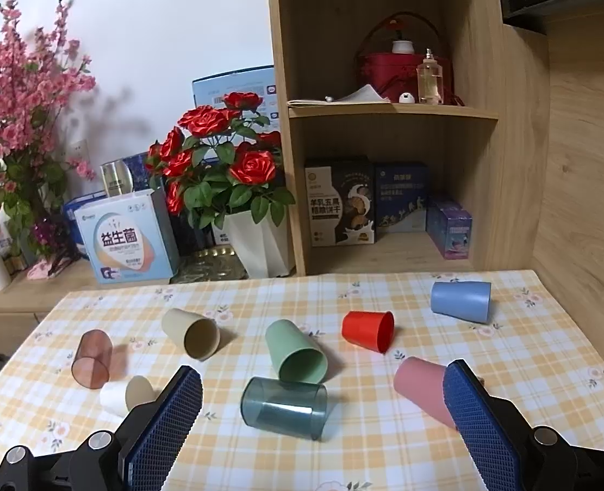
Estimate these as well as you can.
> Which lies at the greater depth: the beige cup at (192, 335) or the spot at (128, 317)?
The spot at (128, 317)
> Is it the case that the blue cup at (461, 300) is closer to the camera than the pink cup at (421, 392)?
Nope
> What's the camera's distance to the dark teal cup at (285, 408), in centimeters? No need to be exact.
34 cm
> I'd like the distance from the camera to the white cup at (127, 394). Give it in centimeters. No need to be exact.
37 cm
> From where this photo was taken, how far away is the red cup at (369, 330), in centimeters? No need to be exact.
47 cm
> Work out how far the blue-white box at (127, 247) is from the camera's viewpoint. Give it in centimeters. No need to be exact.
82 cm
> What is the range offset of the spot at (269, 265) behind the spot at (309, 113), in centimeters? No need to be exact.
17 cm
